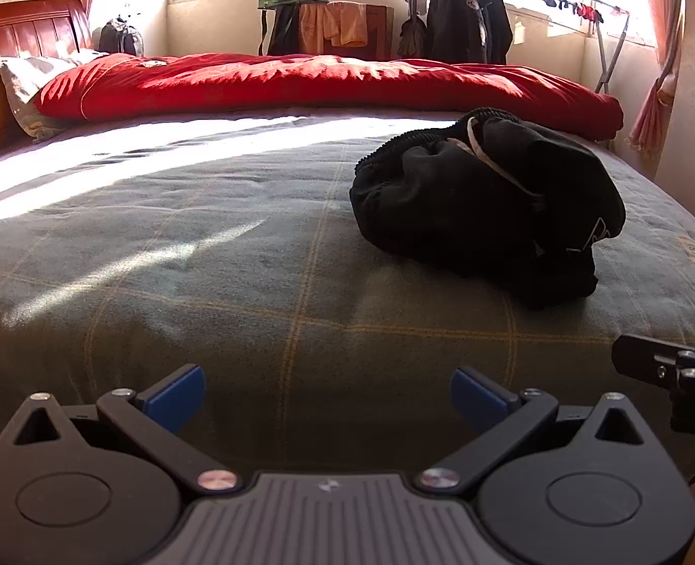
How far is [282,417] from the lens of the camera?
24.5 centimetres

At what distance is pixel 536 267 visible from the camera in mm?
289

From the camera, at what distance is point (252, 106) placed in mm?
846

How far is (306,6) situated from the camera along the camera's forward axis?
5.312 ft

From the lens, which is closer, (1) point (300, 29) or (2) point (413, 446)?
(2) point (413, 446)

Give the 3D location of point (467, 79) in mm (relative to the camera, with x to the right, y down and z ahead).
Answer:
(313, -519, 840)

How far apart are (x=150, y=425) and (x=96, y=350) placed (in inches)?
8.80

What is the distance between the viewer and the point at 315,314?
271 millimetres

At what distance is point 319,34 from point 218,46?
3.179 feet

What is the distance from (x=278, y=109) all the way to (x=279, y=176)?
0.488 m

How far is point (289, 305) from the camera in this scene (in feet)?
0.901

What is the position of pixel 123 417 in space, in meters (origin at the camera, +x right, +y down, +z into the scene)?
(-0.052, 0.032, 0.074)

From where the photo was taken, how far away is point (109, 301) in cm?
26.1

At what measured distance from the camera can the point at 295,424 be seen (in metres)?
0.246

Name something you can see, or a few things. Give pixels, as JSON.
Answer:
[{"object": "ribbed band", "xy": [414, 140]}]

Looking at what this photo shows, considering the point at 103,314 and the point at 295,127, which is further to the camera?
the point at 295,127

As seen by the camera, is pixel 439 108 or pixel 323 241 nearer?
pixel 323 241

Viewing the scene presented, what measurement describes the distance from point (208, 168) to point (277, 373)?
36.3cm
